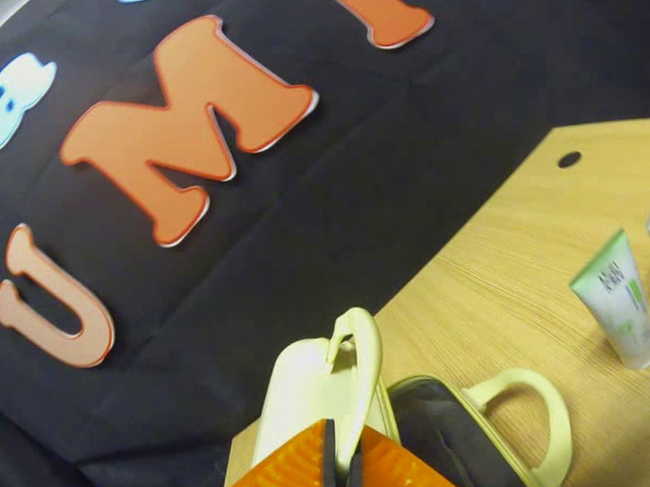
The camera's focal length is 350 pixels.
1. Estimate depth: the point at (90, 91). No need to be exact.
It's roughly 19 in from the lens.
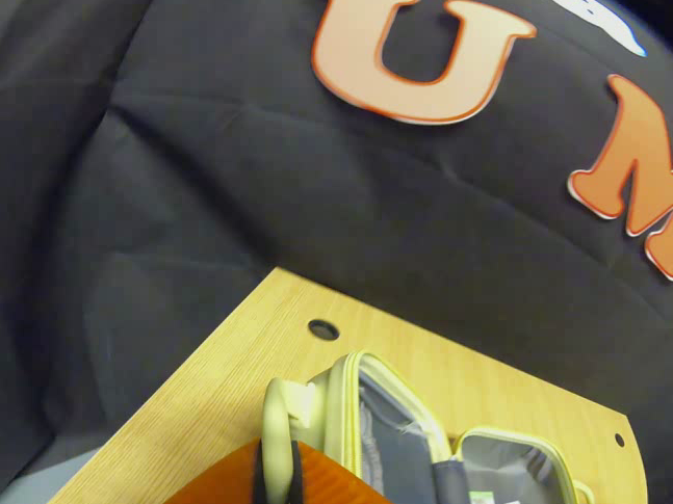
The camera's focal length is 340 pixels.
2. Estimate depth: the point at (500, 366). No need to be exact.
It's roughly 25 in from the lens.
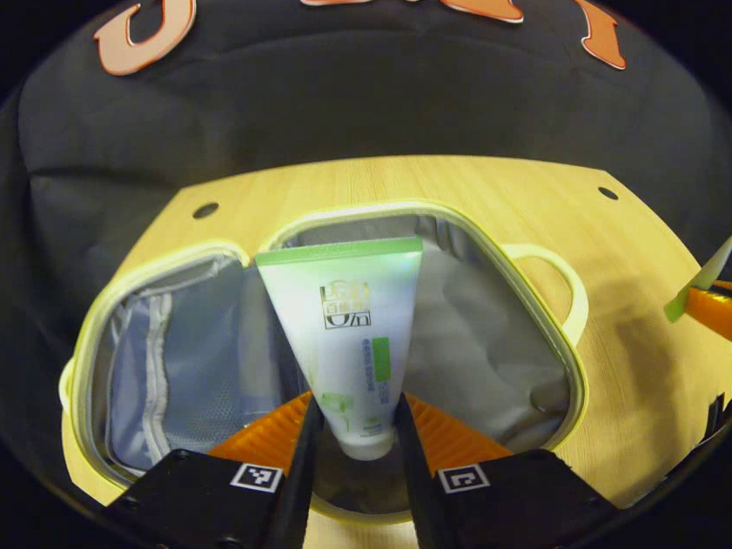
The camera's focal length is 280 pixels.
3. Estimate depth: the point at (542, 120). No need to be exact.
It's roughly 16 in from the lens.
